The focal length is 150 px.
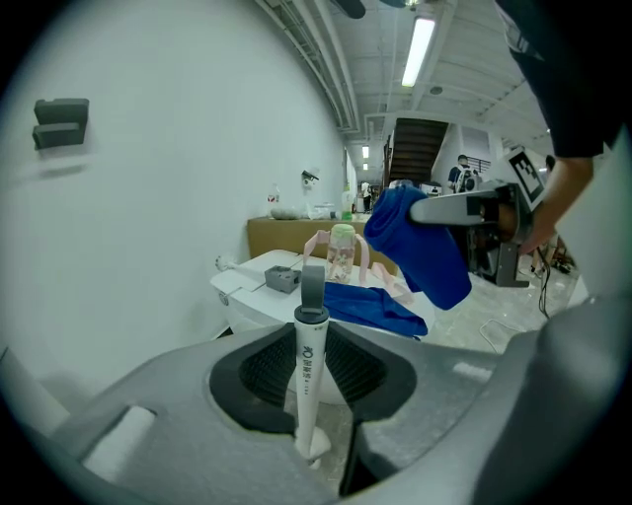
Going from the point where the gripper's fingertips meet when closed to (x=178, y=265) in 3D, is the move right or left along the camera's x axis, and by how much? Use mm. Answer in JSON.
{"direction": "left", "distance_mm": 564}

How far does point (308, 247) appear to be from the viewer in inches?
16.89

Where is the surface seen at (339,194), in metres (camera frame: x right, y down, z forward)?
(0.657, -1.328, 3.445)

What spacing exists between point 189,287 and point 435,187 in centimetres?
479.1

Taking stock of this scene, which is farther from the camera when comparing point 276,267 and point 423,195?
point 276,267

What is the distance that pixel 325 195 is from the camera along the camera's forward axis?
235.9 centimetres

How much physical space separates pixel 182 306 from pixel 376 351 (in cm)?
77.2

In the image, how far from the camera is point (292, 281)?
1.389 feet

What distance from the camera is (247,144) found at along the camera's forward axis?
765 mm

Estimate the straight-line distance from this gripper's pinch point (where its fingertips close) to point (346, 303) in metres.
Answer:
0.29

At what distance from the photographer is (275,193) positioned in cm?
88.7

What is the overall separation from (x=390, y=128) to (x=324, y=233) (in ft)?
13.88

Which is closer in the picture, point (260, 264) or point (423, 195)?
point (423, 195)

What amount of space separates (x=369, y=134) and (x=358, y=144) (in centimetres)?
58.6

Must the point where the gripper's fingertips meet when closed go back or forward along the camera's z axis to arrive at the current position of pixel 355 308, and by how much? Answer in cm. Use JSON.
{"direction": "forward", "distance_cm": 24.6}

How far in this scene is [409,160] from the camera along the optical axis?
3.41 metres

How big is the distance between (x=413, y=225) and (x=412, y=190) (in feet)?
0.13

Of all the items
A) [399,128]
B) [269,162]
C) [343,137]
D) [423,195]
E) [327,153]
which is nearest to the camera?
[423,195]

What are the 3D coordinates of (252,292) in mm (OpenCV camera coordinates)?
(-179, 129, 420)

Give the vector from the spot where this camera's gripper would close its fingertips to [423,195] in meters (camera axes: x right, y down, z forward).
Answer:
(0.118, -0.115, 0.031)

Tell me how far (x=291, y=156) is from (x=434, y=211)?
4.776ft

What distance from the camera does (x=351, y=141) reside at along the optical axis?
12.268 ft

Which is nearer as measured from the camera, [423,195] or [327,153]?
[423,195]

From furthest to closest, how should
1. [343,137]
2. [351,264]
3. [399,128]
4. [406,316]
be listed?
[343,137]
[399,128]
[351,264]
[406,316]

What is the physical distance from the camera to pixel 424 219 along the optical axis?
0.444 ft

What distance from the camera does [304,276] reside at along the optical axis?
3.92 inches

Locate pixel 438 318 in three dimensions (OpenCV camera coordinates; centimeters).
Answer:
(34.6, 18.8, 31.3)
